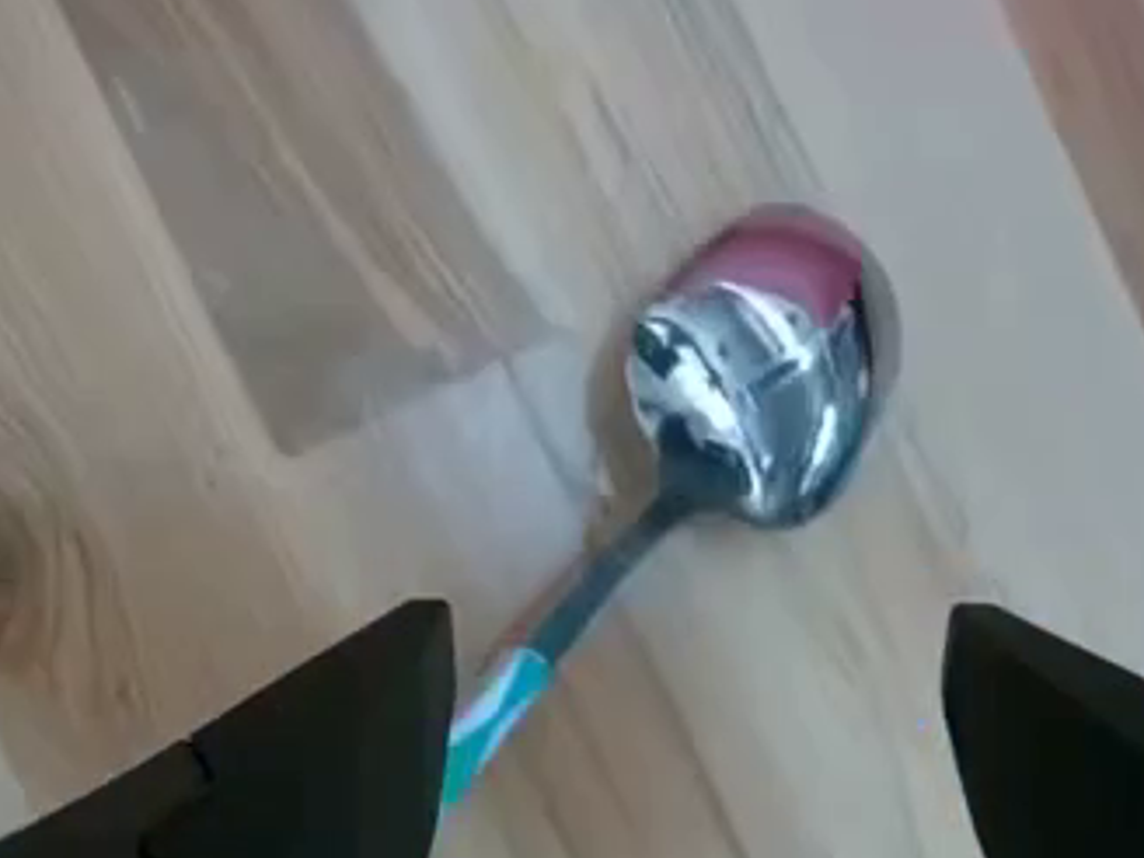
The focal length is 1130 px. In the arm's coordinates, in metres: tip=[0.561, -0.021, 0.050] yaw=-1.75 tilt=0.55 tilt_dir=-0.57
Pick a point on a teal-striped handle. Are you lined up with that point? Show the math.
Teal-striped handle: at (517, 685)
Spot straight below the gripper: (606, 643)
Error right in the picture: about -0.011 m
Error up in the picture: about -0.006 m
Picture right, in the arm's axes = (cos(yaw), sin(yaw)) = (cos(-1.75), sin(-1.75)) = (-0.178, -0.984)
Picture up, in the arm's axes = (-sin(yaw), cos(yaw)) = (0.984, -0.178)
Move = error right * picture right + error up * picture up = -0.011 * (-0.178, -0.984) + (-0.006) * (0.984, -0.178) = (-0.004, 0.012) m
Target = tip + move = (0.561, -0.021) + (-0.004, 0.012) = (0.557, -0.009) m
Distance to move = sqrt((-0.004)^2 + 0.012^2) = 0.013 m
Lined up (within 0.02 m)? 0.013 < 0.02, so yes
